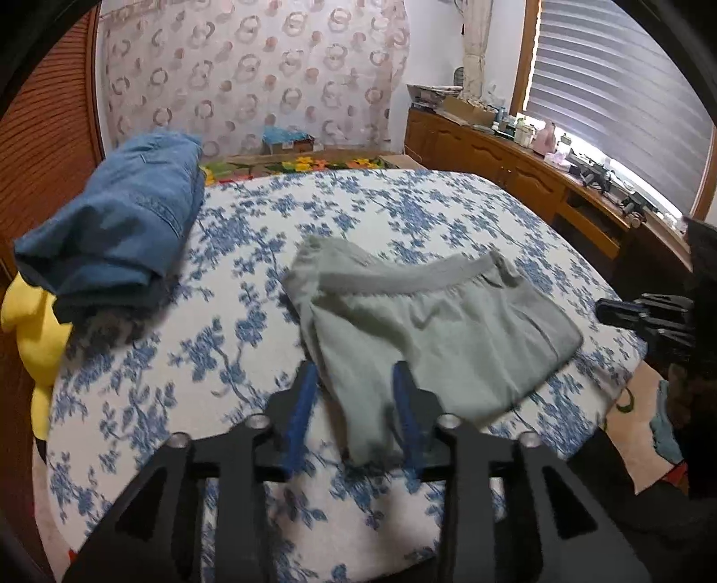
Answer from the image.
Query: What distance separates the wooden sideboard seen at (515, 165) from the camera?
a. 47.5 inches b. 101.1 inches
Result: a. 47.5 inches
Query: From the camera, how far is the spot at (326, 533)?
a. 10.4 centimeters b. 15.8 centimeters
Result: a. 10.4 centimeters
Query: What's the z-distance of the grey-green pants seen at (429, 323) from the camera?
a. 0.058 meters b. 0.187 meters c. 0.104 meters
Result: b. 0.187 meters
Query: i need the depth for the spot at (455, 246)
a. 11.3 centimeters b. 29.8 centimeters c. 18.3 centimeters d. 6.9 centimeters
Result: b. 29.8 centimeters
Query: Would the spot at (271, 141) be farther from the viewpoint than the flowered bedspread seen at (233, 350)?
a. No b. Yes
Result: b. Yes
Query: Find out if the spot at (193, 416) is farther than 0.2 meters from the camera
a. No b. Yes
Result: a. No
